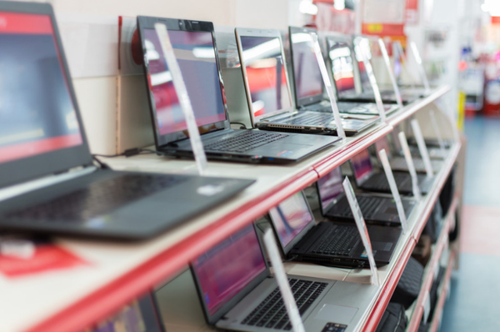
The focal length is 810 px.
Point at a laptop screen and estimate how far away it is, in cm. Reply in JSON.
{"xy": [192, 77], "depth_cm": 157.7}
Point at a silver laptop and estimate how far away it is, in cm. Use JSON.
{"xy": [278, 89], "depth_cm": 197.4}
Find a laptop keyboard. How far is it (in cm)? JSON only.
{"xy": [98, 198], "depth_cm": 112.2}
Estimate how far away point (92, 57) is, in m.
1.439
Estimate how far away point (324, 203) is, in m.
2.172
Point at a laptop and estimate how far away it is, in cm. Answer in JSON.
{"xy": [206, 101], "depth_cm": 161.5}
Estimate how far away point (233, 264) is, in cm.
161.2
